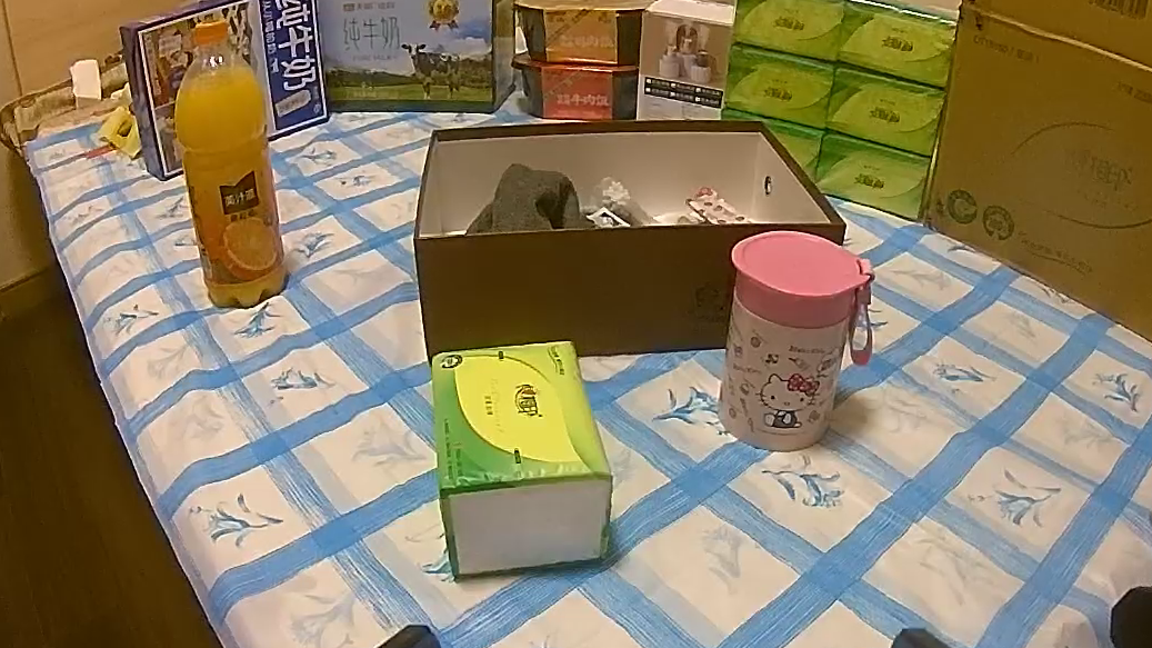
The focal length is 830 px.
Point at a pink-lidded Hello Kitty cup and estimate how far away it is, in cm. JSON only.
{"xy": [792, 340], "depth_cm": 55.4}
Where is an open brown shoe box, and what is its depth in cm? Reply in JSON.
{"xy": [623, 257], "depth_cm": 62.5}
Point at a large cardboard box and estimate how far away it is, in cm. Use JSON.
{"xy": [1134, 123], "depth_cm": 67.4}
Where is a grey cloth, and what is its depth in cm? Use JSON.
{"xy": [529, 201], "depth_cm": 67.0}
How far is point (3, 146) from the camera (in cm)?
131.5
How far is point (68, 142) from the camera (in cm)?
107.0
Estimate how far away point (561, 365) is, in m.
0.54
